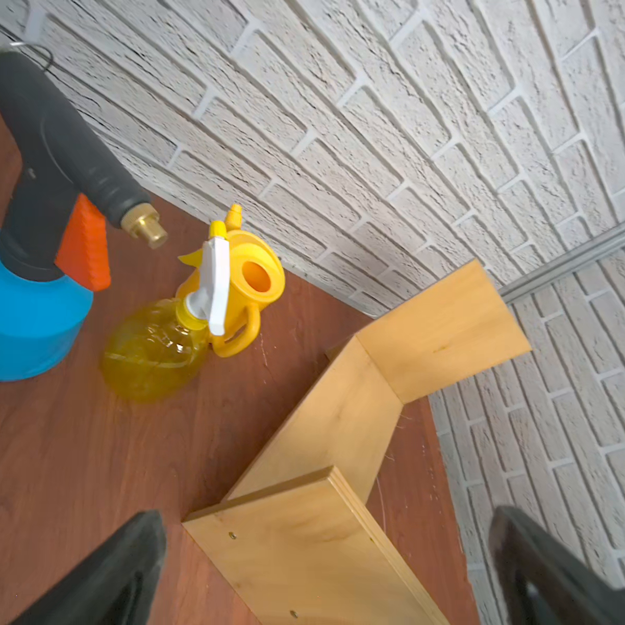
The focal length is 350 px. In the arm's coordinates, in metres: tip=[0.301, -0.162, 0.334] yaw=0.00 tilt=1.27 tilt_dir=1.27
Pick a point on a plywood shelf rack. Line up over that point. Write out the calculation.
Plywood shelf rack: pixel (357, 412)
Where the gripper would land: (46, 590)
Gap right in the image: about 0.295 m
Gap up in the image: about 0.211 m
Image right, in the arm's axes = (cos(yaw), sin(yaw)) = (cos(0.00), sin(0.00)) = (1.000, 0.000)
Image up, in the arm's axes = (-sin(yaw), cos(yaw)) = (0.000, 1.000)
Move = gap right * image right + gap up * image up = 0.295 * (1.000, 0.000) + 0.211 * (0.000, 1.000) = (0.295, 0.211) m
Goal = tip + move = (0.301, -0.162) + (0.295, 0.211) = (0.596, 0.049) m
Length of the move = sqrt(0.295^2 + 0.211^2) = 0.363 m
Already lined up (within 0.02 m)? 0.363 >= 0.02, so no
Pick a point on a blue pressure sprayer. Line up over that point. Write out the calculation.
Blue pressure sprayer: pixel (5, 319)
Where the gripper would land: (46, 590)
Gap right in the image: about -0.106 m
Gap up in the image: about 0.138 m
Image right, in the arm's axes = (cos(yaw), sin(yaw)) = (cos(0.00), sin(0.00)) = (1.000, 0.000)
Image up, in the arm's axes = (-sin(yaw), cos(yaw)) = (0.000, 1.000)
Move = gap right * image right + gap up * image up = -0.106 * (1.000, 0.000) + 0.138 * (0.000, 1.000) = (-0.106, 0.138) m
Goal = tip + move = (0.301, -0.162) + (-0.106, 0.138) = (0.195, -0.024) m
Length of the move = sqrt((-0.106)^2 + 0.138^2) = 0.174 m
Already lined up (within 0.02 m)? 0.174 >= 0.02, so no
